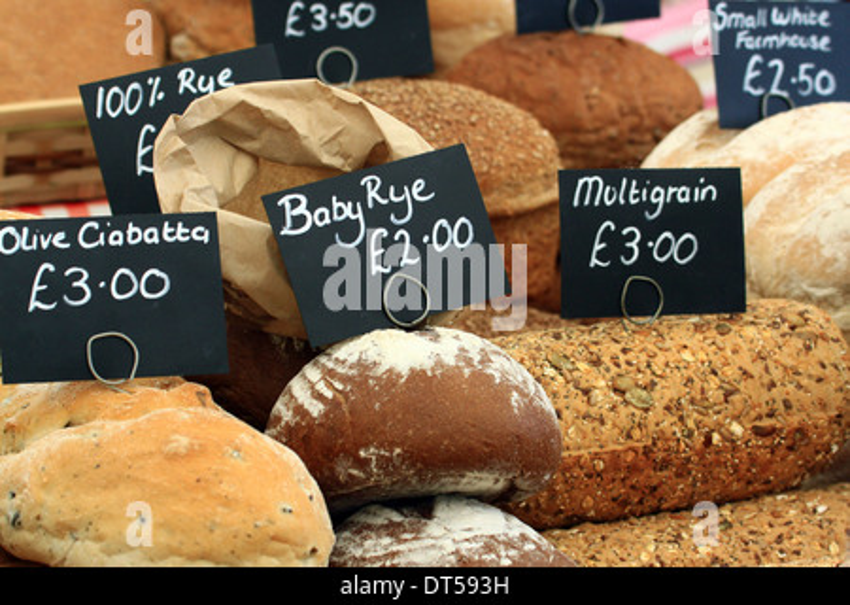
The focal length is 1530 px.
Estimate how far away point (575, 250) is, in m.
0.954
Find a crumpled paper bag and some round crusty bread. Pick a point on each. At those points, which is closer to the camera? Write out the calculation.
Crumpled paper bag: pixel (261, 165), depth ≈ 89.9 cm
Round crusty bread: pixel (418, 418), depth ≈ 77.8 cm
Comparison: 77.8 < 89.9
Closer: round crusty bread
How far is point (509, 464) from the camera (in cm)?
78.7
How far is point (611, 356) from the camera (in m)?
0.929
